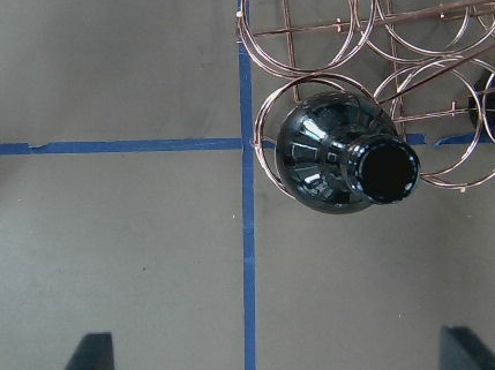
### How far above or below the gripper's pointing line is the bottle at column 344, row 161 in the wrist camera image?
Up 4.5 cm.

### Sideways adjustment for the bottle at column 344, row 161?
Right 3.5 cm.

